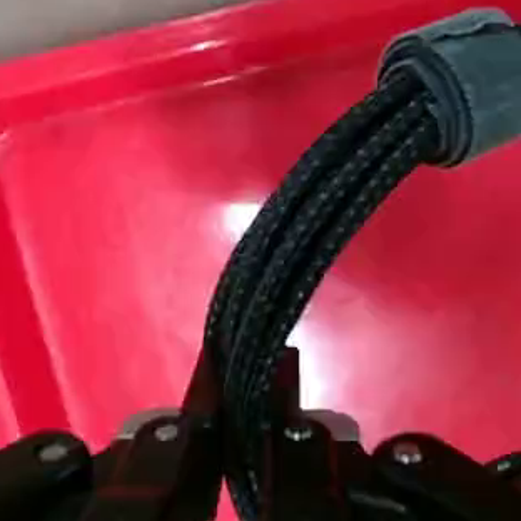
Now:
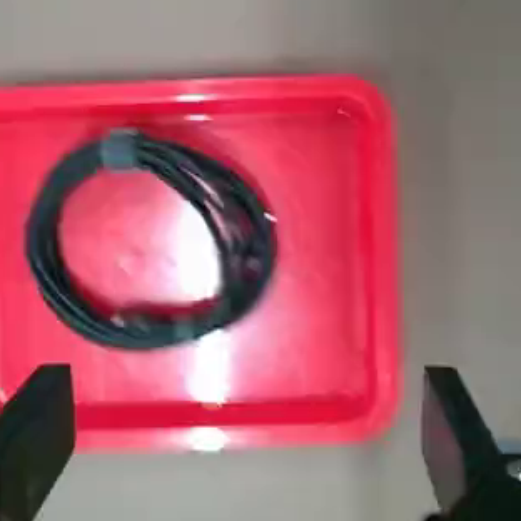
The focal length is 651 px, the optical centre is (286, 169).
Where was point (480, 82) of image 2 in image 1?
out of view
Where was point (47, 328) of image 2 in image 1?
hidden
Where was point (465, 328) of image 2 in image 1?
out of view
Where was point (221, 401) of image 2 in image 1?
hidden
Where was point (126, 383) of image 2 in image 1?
hidden
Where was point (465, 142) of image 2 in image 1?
out of view
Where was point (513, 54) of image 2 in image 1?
out of view
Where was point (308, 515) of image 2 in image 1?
out of view
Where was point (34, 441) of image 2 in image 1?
on the gripper
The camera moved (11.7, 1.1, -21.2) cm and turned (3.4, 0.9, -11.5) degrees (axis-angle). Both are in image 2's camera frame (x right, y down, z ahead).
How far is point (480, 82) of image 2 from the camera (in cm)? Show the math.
Same point in image 1: out of view, so can't triangulate
Depth ≈ 48.0 cm
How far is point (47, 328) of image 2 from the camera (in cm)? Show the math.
Same point in image 1: hidden, so can't triangulate
Depth ≈ 48.9 cm
